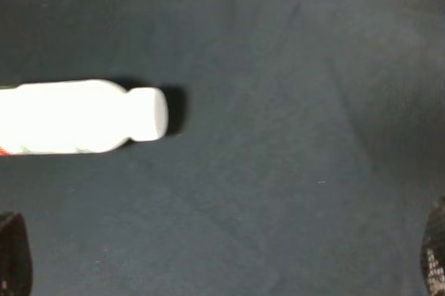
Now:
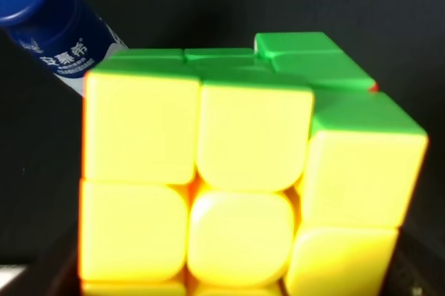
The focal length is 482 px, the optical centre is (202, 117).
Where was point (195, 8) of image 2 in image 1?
out of view
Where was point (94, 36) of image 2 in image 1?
out of view
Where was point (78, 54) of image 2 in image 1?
out of view
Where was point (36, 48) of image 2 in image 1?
out of view
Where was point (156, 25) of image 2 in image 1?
out of view
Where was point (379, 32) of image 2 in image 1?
out of view
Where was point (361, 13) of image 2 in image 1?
out of view
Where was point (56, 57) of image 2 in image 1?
out of view
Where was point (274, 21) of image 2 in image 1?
out of view
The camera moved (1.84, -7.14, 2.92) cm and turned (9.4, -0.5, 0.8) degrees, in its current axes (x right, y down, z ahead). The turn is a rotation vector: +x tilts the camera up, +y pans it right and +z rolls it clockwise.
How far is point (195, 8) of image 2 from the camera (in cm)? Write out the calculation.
In image 1: out of view, so can't triangulate
Depth ≈ 44.0 cm
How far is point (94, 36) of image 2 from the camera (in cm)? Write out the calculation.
In image 1: out of view, so can't triangulate
Depth ≈ 29.8 cm
